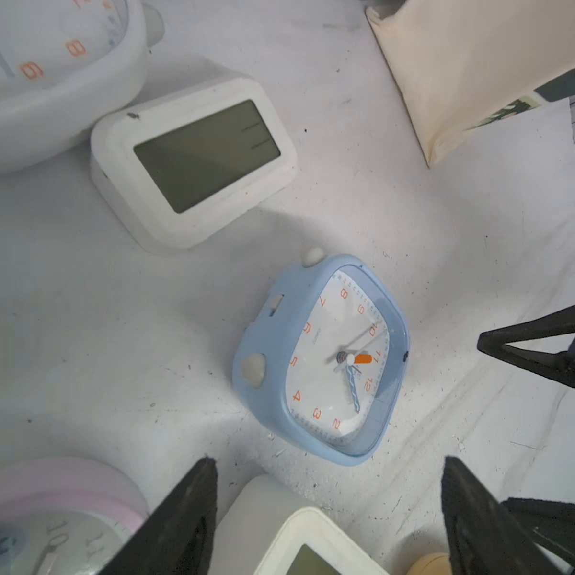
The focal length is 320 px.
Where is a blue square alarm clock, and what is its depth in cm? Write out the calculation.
Position in the image: (320, 358)
Edge pixels: (289, 441), (364, 264)
Size in pixels = sqrt((364 - 289)^2 + (441 - 264)^2) = 192 px
Physical size ≈ 9.0 cm
Depth = focal length * physical size / size in pixels = 320 * 9.0 / 192 = 15.0 cm
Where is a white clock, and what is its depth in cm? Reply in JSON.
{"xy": [192, 154], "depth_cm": 14.0}
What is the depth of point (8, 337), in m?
0.120
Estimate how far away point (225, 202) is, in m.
0.147
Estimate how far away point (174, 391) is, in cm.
15.2
